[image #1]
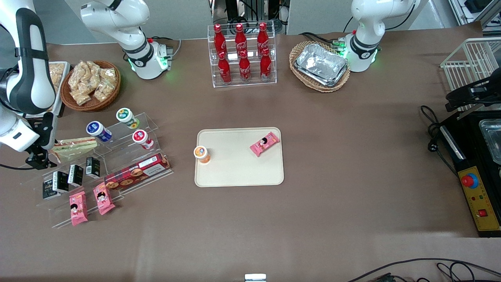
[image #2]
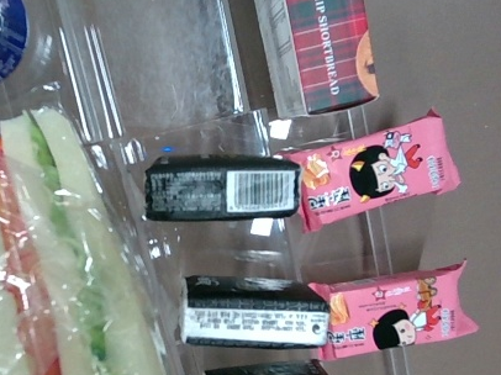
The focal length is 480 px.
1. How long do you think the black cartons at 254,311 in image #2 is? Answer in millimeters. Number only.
73
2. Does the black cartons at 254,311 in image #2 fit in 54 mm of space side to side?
yes
